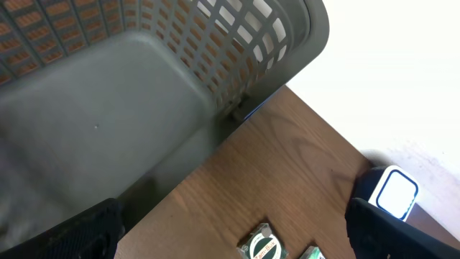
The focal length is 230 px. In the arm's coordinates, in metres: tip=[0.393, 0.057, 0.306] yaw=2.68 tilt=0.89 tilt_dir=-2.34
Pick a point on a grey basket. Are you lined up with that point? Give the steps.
Grey basket: pixel (130, 73)
Going straight down, the gripper lands at: (160, 219)
Error right in the picture ≈ -0.080 m
Error up in the picture ≈ 0.227 m
Picture right, in the arm's axes = (cos(yaw), sin(yaw)) = (cos(2.68), sin(2.68)) = (-0.895, 0.445)
Picture up, in the arm's axes = (-sin(yaw), cos(yaw)) = (-0.445, -0.895)
Move = error right × picture right + error up × picture up = -0.080 × (-0.895, 0.445) + 0.227 × (-0.445, -0.895) = (-0.029, -0.239) m
Target = tip + move = (0.393, 0.057) + (-0.029, -0.239) = (0.364, -0.182) m
Distance to move = √((-0.029)² + (-0.239)²) = 0.241 m
Lined up (within 0.02 m)? 0.241 ≥ 0.02, so no
